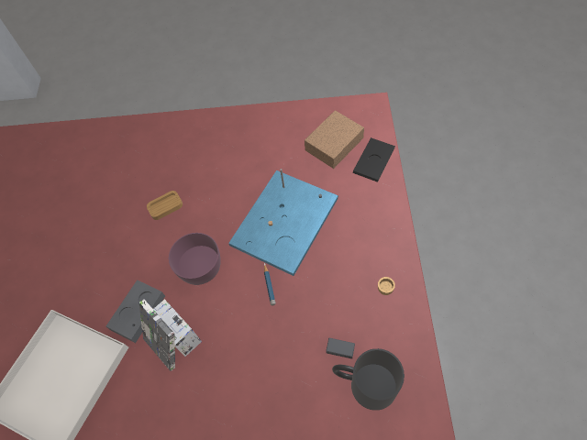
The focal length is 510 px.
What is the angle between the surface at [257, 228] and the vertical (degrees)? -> 90°.
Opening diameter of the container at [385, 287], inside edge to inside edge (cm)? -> 3 centimeters.
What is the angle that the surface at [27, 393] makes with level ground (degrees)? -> 0°.
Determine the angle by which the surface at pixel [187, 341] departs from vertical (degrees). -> 0°.
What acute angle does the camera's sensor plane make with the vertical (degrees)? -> 60°.
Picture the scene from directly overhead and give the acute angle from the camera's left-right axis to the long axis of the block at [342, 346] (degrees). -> 13°.
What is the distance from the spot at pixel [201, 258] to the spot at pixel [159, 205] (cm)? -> 17 centimeters.
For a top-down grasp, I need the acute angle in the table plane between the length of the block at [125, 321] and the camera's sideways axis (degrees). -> 64°.
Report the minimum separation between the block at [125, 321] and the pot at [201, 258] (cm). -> 4 centimeters.
